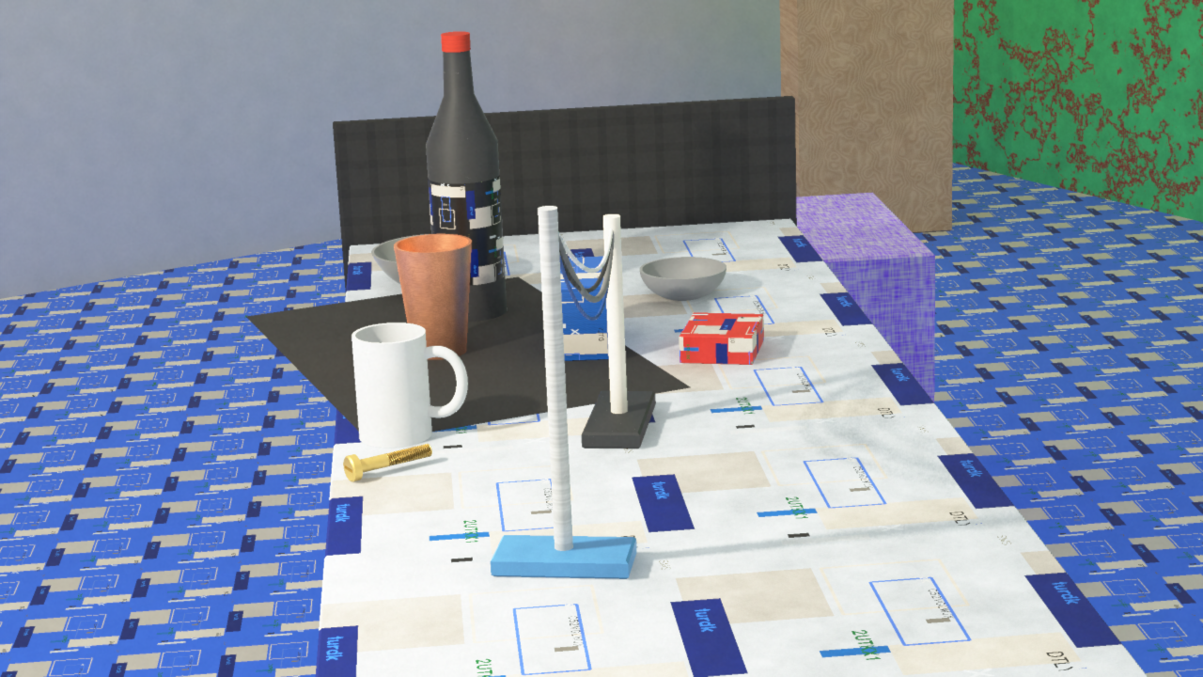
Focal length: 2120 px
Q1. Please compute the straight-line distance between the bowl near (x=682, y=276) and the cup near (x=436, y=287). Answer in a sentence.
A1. The bowl near (x=682, y=276) and the cup near (x=436, y=287) sit about 36 cm from each other.

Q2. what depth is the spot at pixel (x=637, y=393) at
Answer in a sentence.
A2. From the lens, the spot at pixel (x=637, y=393) is about 196 cm away.

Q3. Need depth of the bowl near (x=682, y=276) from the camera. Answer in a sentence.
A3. The range from the camera to the bowl near (x=682, y=276) is 236 cm.

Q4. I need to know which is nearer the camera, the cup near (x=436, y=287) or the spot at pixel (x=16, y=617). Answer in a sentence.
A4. Comparing the cup near (x=436, y=287) and the spot at pixel (x=16, y=617), the smaller distance from the camera belongs to the cup near (x=436, y=287).

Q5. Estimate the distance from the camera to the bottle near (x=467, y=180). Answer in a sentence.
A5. Looking through the camera, the bottle near (x=467, y=180) is about 222 cm away.

